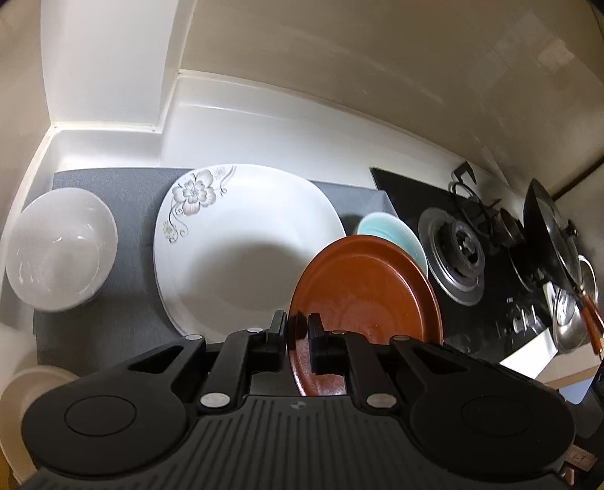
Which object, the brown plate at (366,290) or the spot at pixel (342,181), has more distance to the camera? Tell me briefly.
The spot at pixel (342,181), it's more distant.
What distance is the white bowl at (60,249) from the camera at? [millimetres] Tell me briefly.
Estimated at 213 mm.
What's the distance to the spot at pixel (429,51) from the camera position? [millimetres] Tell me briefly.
The camera is 352 mm from the spot at pixel (429,51).
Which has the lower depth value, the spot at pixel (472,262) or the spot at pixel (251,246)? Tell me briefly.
The nearer one is the spot at pixel (251,246).
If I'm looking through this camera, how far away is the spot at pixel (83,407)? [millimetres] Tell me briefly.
About 46 mm from the camera.
